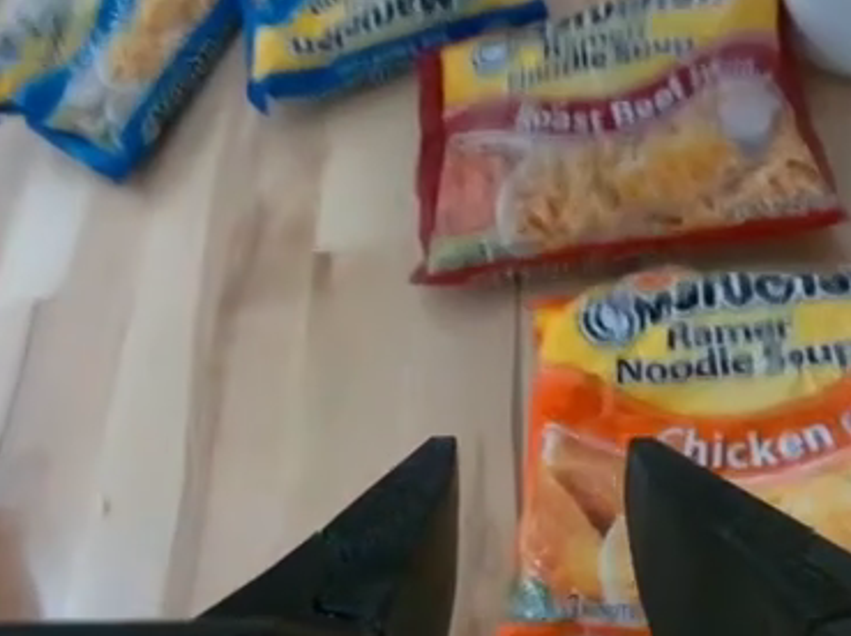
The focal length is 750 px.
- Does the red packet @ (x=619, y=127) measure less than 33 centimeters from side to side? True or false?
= true
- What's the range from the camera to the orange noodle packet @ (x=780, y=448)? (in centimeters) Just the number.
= 19.6
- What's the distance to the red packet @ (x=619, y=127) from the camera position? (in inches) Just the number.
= 10.0
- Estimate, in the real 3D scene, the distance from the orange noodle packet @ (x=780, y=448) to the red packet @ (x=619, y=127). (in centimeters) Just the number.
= 12.0
